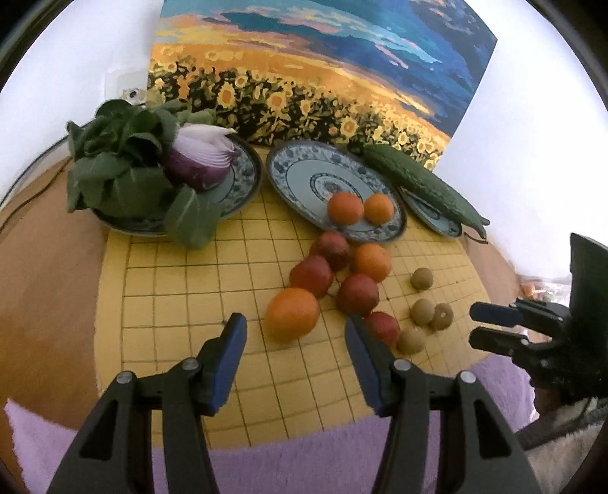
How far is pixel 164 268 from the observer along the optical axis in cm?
15.0

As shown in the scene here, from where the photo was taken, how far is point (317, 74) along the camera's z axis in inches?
8.69

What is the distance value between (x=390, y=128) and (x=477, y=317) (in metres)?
0.294

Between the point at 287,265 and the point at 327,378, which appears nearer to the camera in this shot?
the point at 327,378

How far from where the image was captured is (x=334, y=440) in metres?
0.112

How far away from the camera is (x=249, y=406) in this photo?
0.118 m

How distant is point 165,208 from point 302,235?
0.390 ft

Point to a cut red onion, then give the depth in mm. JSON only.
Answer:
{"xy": [201, 163], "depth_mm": 143}

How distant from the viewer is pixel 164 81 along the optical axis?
0.179m

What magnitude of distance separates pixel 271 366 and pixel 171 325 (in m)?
0.070

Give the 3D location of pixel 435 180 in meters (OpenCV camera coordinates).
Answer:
(0.221, -0.123, 0.299)

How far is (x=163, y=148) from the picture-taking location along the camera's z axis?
0.121 metres

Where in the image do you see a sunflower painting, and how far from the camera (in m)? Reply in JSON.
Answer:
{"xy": [304, 76], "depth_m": 0.221}

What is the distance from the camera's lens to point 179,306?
0.456 ft

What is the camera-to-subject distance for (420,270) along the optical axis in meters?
0.213

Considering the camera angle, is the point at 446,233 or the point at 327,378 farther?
the point at 446,233

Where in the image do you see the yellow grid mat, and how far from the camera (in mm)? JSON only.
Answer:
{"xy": [171, 289], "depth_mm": 143}

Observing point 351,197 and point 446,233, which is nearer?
point 351,197

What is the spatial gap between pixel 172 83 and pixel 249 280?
0.807 feet

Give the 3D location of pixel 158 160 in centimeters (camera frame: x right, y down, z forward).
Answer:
(-8.8, -6.4, 12.3)
